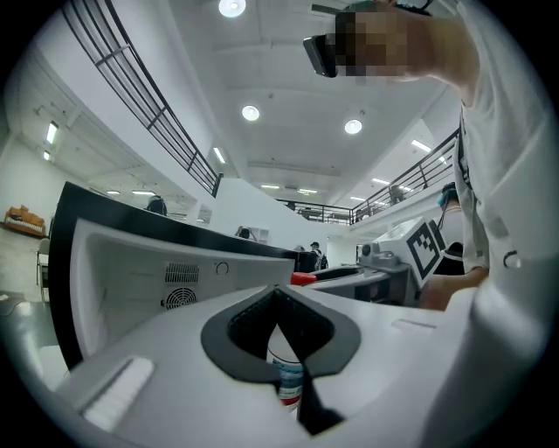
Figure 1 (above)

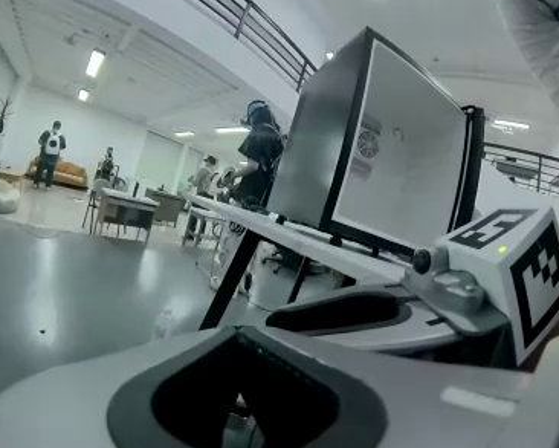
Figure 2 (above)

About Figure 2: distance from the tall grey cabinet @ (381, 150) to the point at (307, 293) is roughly 2.26 m
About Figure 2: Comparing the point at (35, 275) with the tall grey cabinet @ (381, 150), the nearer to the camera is the tall grey cabinet @ (381, 150).
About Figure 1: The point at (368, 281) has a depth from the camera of 0.12 m.
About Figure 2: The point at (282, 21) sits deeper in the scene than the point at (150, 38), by 1.02 m.
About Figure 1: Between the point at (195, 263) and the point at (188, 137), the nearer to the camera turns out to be the point at (195, 263).
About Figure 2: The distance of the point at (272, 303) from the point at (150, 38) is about 3.68 m.
